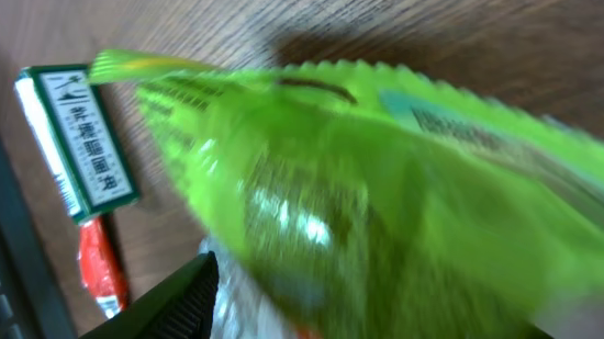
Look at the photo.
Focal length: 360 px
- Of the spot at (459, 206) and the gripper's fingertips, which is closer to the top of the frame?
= the spot at (459, 206)
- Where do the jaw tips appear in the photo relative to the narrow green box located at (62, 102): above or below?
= below
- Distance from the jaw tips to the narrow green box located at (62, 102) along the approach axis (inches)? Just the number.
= 5
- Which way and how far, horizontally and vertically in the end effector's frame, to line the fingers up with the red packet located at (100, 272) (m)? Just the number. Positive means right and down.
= (-0.17, 0.13)
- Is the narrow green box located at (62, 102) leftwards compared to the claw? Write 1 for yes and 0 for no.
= 1
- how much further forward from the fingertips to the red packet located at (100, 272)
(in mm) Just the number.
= 128
